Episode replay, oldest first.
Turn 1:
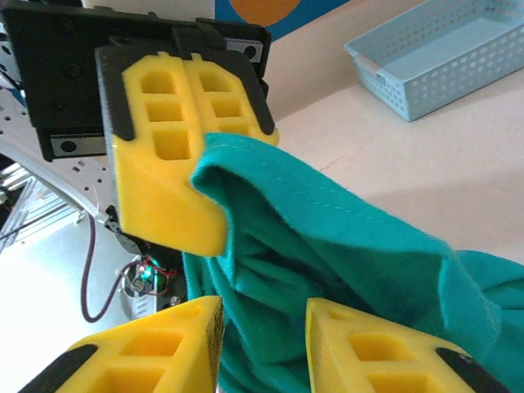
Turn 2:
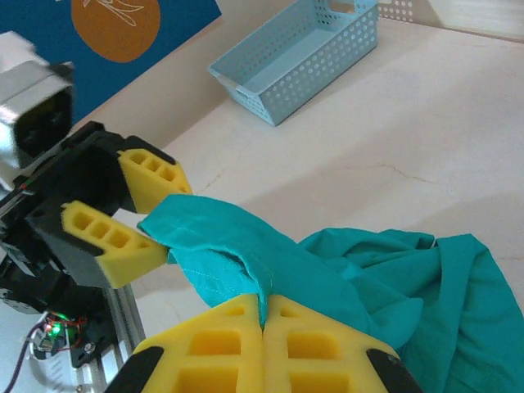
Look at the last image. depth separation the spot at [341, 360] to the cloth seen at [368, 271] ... 24.8 cm
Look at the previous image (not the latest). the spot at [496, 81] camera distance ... 50.6 cm
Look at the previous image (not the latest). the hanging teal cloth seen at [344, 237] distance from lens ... 7.4 cm
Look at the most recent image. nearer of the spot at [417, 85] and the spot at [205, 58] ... The spot at [417, 85]
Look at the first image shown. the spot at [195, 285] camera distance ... 11.3 cm
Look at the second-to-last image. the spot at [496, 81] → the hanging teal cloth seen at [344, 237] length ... 59.2 cm
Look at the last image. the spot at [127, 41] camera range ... 62.7 cm
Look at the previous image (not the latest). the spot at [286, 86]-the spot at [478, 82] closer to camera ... The spot at [478, 82]
